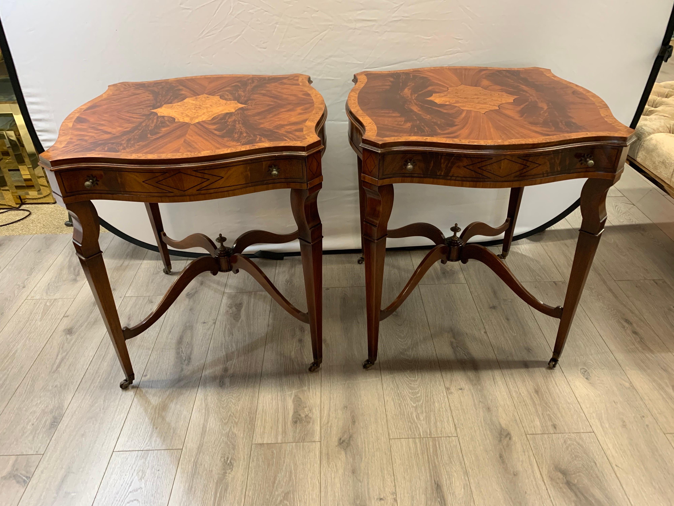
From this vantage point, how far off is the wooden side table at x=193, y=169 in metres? 1.44
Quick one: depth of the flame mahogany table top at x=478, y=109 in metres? 1.62
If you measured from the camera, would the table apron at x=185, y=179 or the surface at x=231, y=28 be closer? table apron at x=185, y=179
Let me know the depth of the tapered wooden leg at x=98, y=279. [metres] 1.61
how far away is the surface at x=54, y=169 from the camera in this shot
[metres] 1.42
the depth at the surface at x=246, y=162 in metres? 1.45
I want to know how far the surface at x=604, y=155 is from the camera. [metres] 1.49
